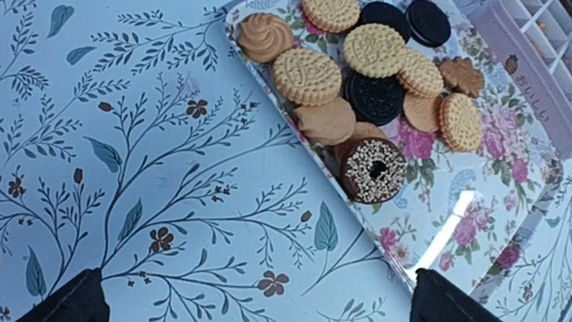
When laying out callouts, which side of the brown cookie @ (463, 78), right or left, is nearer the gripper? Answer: Left
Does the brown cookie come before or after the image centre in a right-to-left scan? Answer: Before
